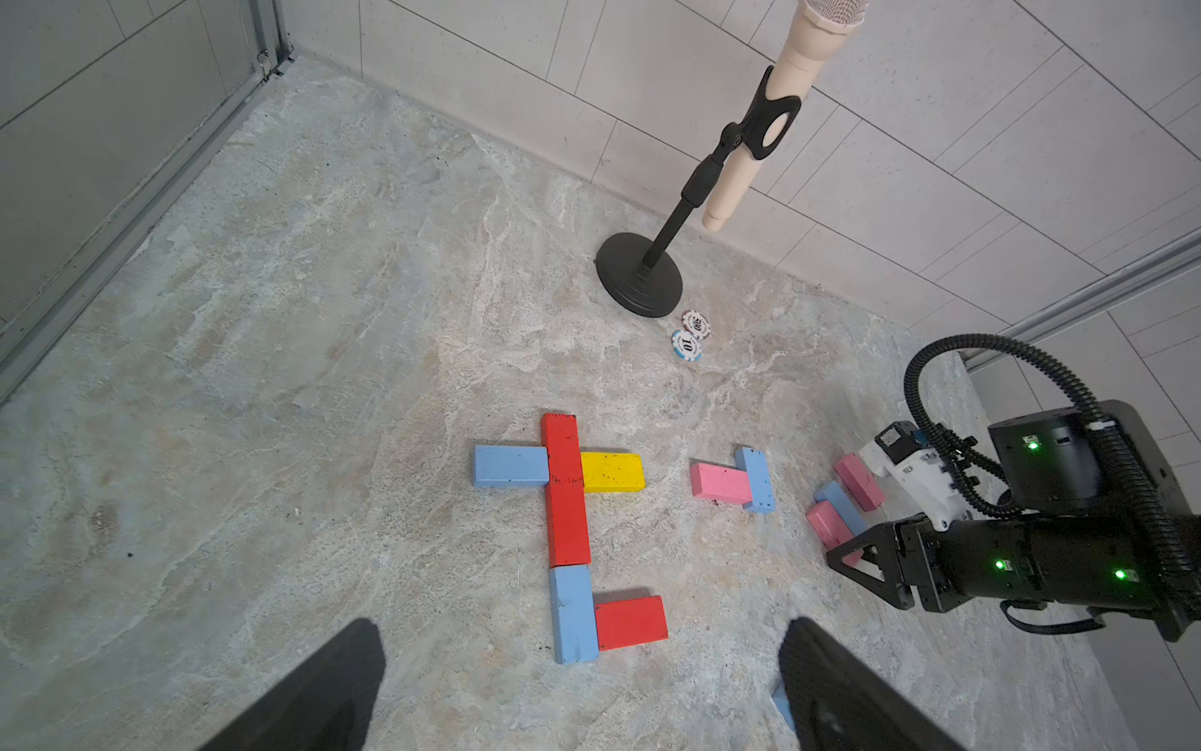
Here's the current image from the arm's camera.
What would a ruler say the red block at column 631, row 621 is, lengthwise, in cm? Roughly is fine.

6 cm

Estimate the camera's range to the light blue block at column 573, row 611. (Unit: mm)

305 mm

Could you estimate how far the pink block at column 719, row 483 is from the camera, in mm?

406 mm

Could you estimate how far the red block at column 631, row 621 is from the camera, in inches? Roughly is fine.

13 in

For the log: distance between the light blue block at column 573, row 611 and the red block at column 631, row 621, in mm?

48 mm

